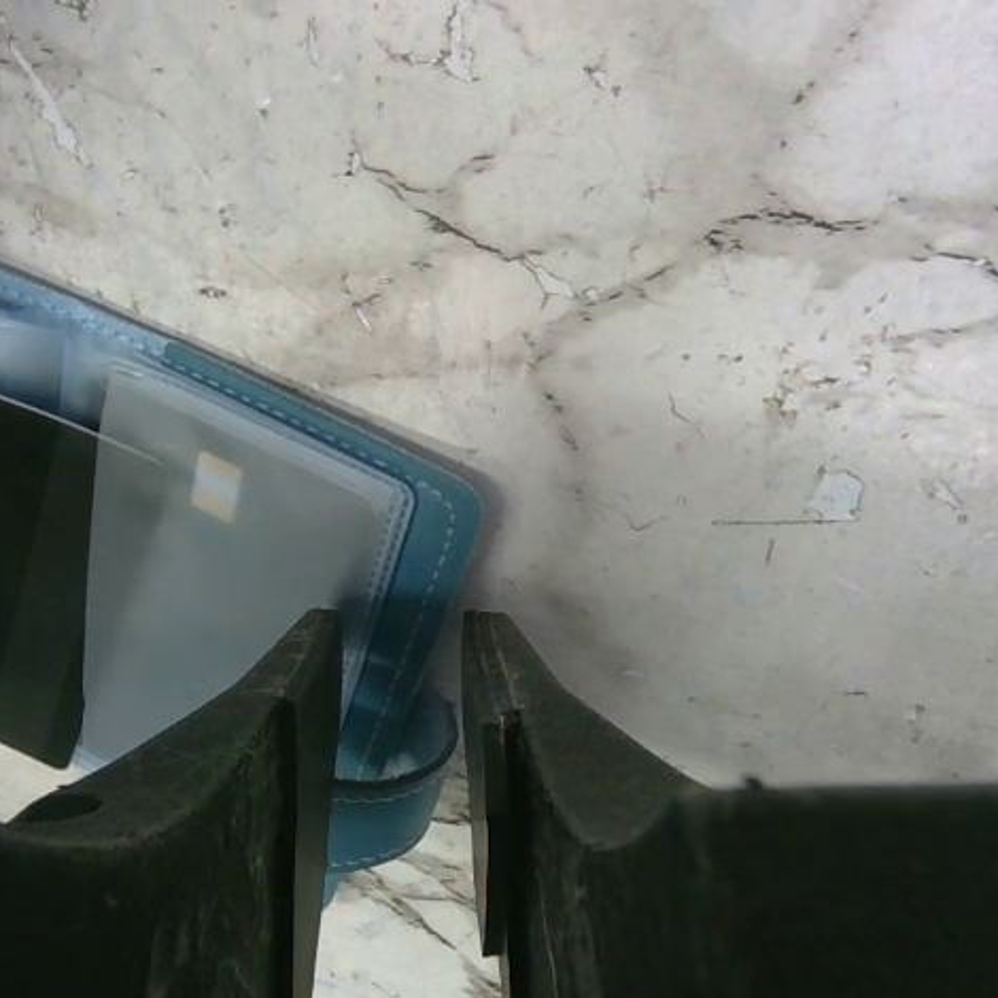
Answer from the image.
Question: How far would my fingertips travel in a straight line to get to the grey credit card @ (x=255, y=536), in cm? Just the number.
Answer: 2.9

